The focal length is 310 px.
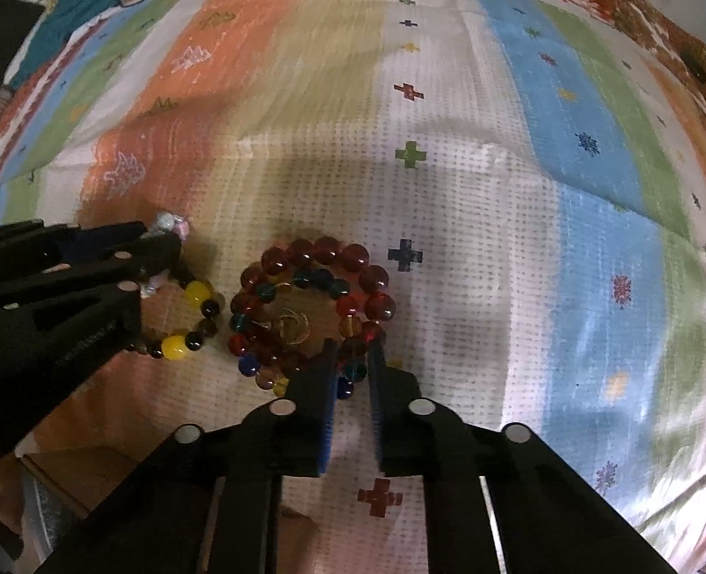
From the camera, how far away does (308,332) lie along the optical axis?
5.41 inches

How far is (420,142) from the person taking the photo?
15.3 centimetres

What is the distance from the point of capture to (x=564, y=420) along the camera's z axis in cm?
12.1

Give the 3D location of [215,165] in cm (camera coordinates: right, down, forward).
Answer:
(-8.1, -7.0, 15.8)

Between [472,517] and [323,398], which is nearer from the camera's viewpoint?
[472,517]

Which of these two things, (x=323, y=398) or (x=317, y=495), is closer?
(x=323, y=398)

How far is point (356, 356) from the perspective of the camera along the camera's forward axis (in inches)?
5.03

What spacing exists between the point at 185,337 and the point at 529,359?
0.549 ft

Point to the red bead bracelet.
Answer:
[318,299]

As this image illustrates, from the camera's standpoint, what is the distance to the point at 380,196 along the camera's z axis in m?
0.149

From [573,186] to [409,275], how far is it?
12.7 centimetres

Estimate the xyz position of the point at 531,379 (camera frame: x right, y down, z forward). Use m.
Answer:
(0.086, 0.046, 0.127)

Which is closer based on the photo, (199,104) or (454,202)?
(454,202)

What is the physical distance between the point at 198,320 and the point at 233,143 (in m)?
0.103

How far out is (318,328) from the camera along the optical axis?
0.452 ft

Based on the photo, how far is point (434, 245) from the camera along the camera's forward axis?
5.62 inches

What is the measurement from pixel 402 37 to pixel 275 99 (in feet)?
0.398

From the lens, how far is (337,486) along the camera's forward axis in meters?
0.119
